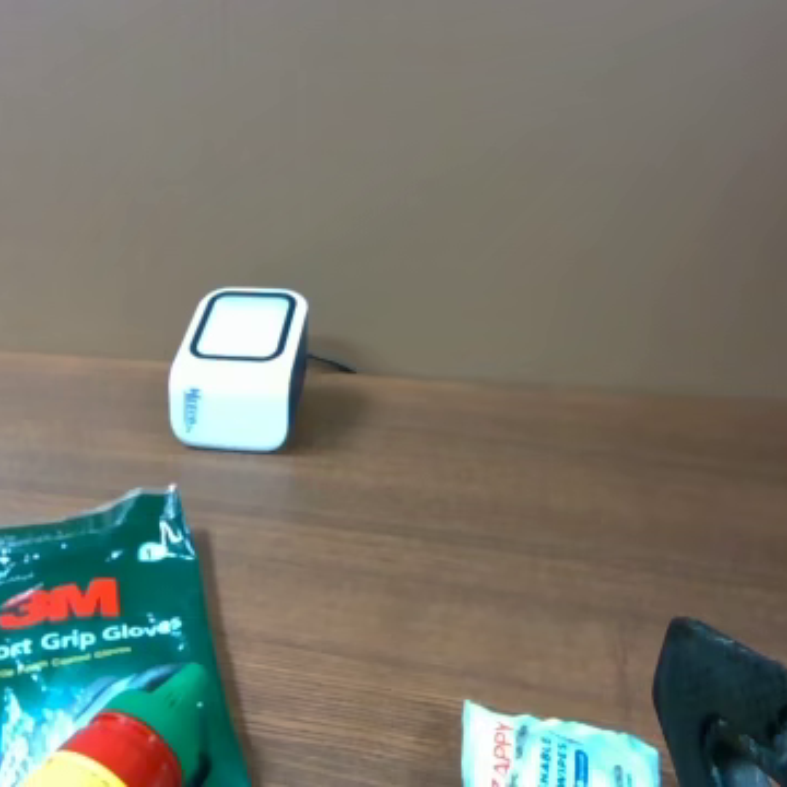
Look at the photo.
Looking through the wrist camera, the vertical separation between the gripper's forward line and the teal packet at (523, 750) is 0.150 metres down.
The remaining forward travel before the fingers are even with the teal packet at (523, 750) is 0.104 metres.
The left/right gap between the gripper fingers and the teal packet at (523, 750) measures 0.074 metres right.
